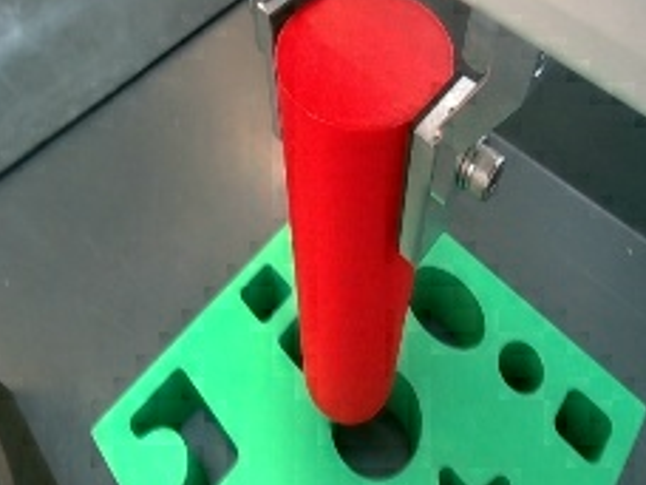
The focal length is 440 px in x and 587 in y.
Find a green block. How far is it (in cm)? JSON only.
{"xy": [514, 435], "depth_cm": 24.7}
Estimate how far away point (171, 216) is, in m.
0.39
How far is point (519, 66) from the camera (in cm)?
9.5
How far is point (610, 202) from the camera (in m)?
0.37
